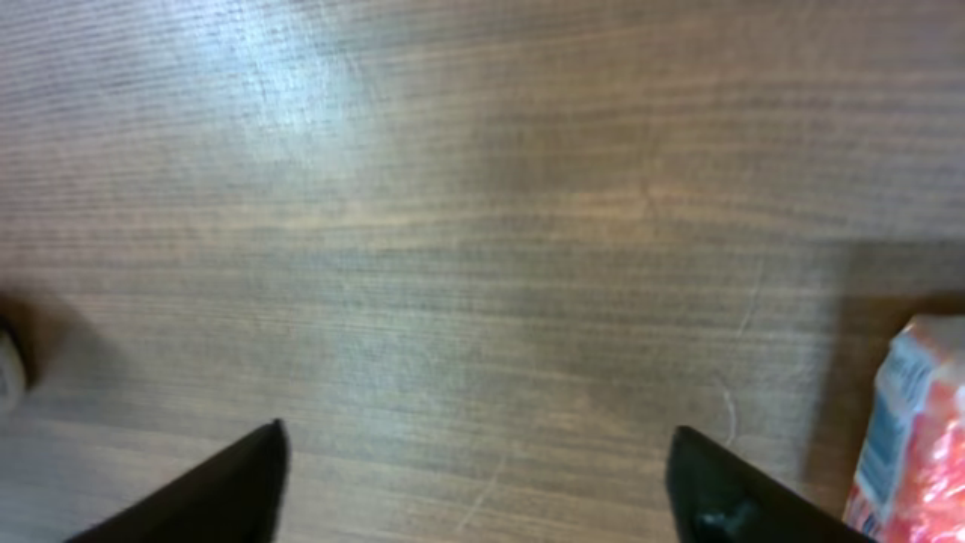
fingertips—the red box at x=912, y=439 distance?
Around 9.3 cm
